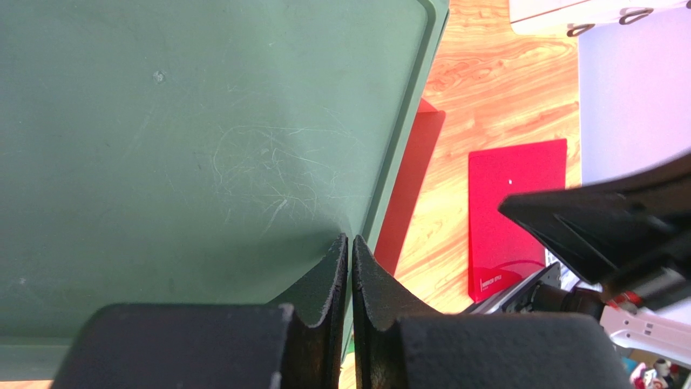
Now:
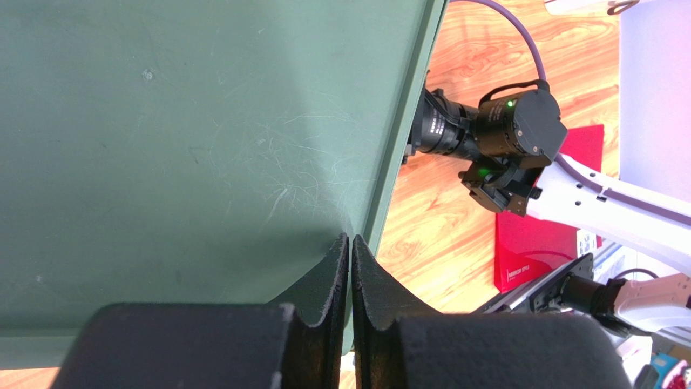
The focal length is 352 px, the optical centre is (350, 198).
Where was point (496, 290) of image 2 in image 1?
[470, 301]
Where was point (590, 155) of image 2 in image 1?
[555, 167]
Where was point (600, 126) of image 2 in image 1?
[563, 140]
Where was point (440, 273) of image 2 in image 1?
[416, 284]
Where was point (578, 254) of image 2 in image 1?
[547, 263]
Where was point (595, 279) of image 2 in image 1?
[562, 287]
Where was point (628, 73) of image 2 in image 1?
[587, 91]
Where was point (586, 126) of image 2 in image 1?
[550, 140]
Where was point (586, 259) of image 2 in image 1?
[553, 267]
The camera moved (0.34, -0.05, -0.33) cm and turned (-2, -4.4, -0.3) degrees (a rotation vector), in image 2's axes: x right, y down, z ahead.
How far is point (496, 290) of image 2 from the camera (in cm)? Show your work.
Match in image 1: (470, 301)
Lens distortion: small
With the camera's turn undone = (470, 301) rotated by (2, 4.4, 0.3) degrees = (499, 291)
Disparity in x = 499 - 496 = 3 px, too small to triangulate
Depth by eye ≈ 57.5 cm
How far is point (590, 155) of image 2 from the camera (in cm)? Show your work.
Match in image 1: (555, 167)
Lens distortion: small
With the camera's turn undone = (555, 167) rotated by (2, 4.4, 0.3) degrees = (594, 154)
Disparity in x = 594 - 590 = 4 px, too small to triangulate
Depth by eye ≈ 65.5 cm
